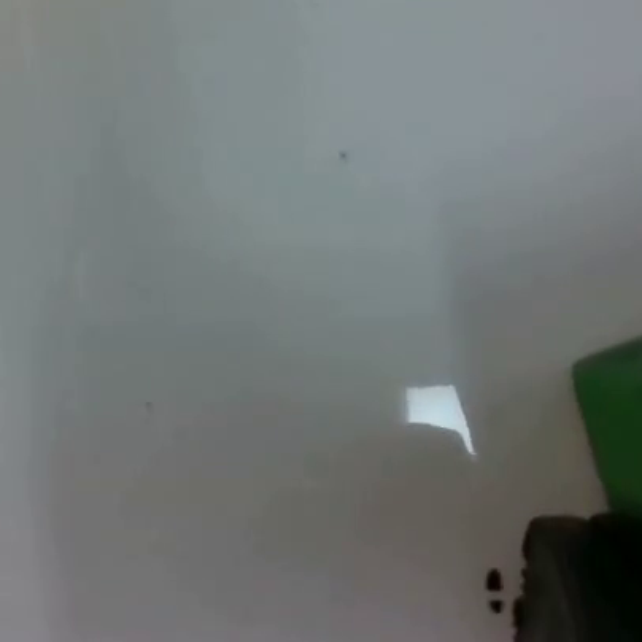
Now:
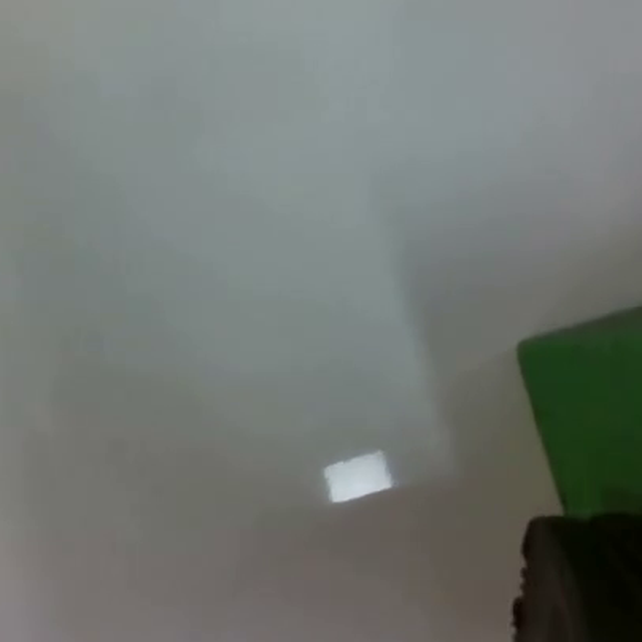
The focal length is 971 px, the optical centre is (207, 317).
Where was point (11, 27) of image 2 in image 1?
out of view
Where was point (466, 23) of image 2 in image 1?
out of view
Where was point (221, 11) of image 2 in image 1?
out of view
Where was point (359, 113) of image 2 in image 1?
out of view
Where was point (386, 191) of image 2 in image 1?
out of view
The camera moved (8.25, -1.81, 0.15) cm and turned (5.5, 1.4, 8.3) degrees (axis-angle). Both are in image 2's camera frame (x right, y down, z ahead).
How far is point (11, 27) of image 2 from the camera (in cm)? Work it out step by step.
In image 1: out of view, so can't triangulate
Depth by eye ≈ 14.0 cm
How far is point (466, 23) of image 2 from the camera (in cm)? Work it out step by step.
In image 1: out of view, so can't triangulate
Depth by eye ≈ 15.0 cm
